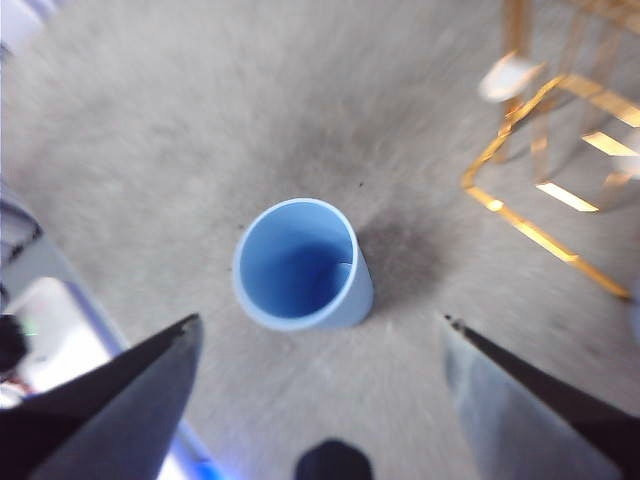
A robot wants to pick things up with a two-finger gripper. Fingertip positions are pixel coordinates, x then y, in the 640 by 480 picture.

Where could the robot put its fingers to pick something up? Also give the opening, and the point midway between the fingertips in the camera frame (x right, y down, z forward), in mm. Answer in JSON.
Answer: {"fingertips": [[314, 296], [334, 358]], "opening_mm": 42, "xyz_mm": [-2, 56, 287]}

